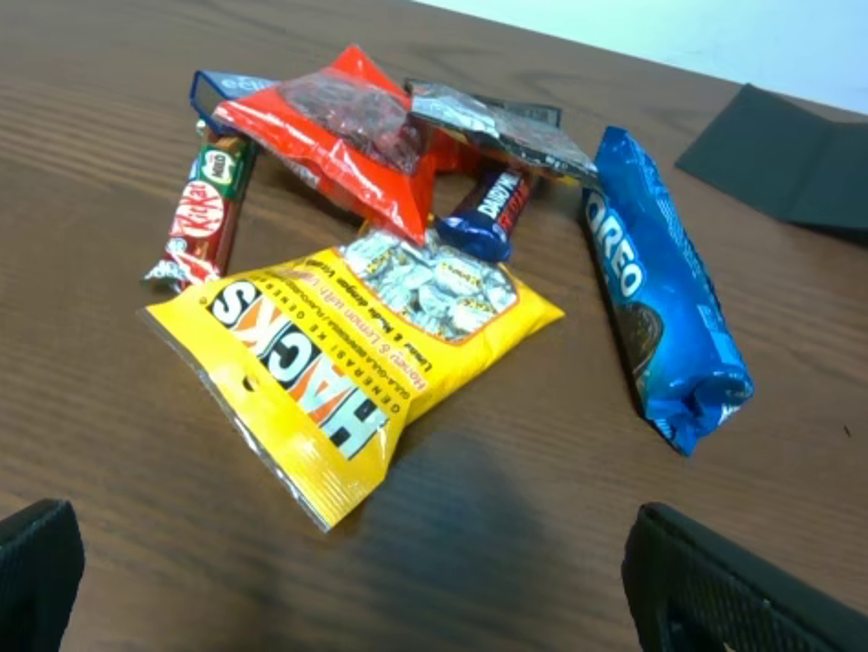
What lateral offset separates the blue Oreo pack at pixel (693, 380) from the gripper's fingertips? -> 14.4cm right
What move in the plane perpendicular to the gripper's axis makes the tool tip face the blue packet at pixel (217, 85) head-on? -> 7.0cm left, 4.7cm up
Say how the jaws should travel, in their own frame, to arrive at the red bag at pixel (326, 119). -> 1.1cm left, 3.4cm up, 23.1cm forward
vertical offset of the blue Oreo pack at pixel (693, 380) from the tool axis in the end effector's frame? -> 5.7cm down
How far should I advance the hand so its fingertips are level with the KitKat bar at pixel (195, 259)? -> 18.5cm
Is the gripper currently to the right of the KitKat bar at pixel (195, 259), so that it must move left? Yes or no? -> Yes
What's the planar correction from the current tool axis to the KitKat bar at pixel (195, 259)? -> 7.0cm left, 2.1cm down
